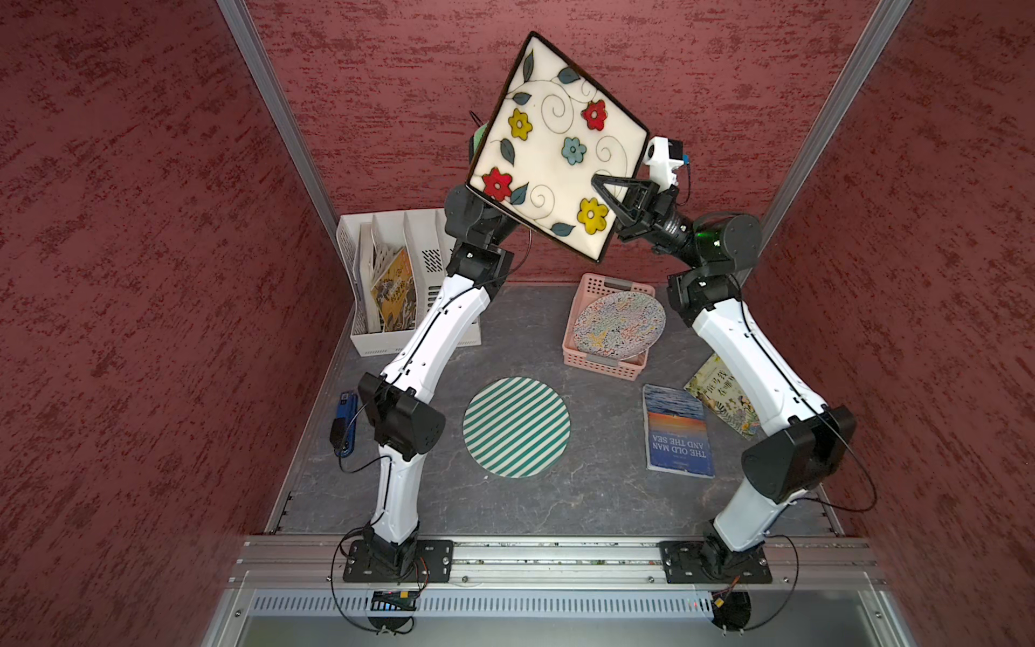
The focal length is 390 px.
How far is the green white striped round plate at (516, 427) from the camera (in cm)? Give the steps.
Endpoints: (462, 427), (571, 427)
Real size ≈ 25.7 cm
Size in pixels = 571 - 462 = 109 px
Depth = focal length * real size / size in pixels = 390 * 25.7 / 109 = 92.0 cm
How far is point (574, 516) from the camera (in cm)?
81.4
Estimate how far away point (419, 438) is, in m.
0.518
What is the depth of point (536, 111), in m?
0.479
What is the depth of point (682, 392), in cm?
98.5
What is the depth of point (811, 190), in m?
0.939
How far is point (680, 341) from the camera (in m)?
1.109
